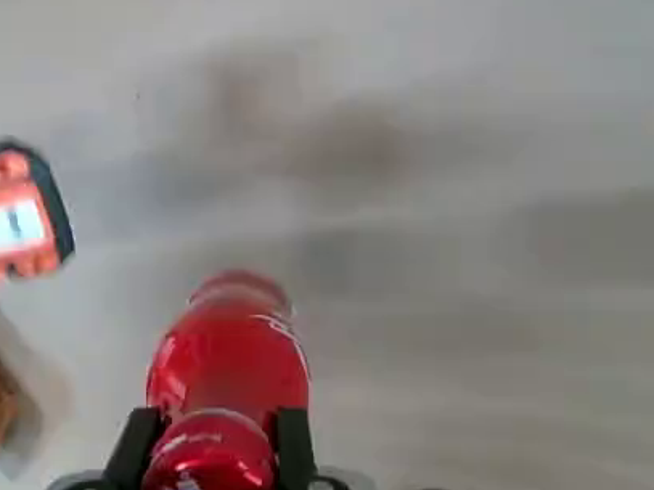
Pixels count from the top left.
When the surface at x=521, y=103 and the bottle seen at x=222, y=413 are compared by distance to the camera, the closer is the bottle seen at x=222, y=413.
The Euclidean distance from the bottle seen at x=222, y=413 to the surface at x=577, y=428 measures 356 millimeters.
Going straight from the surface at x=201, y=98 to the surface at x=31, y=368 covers 460 millimeters.
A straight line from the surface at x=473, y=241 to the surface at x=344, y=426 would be 199 millimeters long.
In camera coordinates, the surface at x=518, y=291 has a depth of 419 millimeters.
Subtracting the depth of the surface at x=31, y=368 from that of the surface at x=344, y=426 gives -227 millimeters.
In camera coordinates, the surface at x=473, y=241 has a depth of 423 millimeters.
